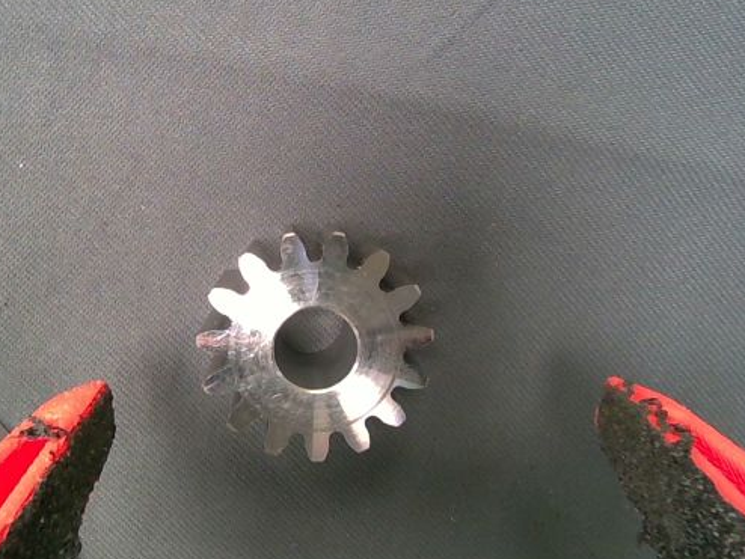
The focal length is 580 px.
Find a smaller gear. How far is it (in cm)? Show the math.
Position in the image: (306, 284)
Edge pixels: (298, 432), (331, 234)
Span in pixels = √((331 - 298)² + (432 - 234)²) = 201 px
True span ≈ 3.7 cm
Depth = focal length · true span / span in pixels = 580 · 3.7 / 201 = 10.7 cm
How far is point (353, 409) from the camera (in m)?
0.106
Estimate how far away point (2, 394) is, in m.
0.129
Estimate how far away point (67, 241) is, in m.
0.125
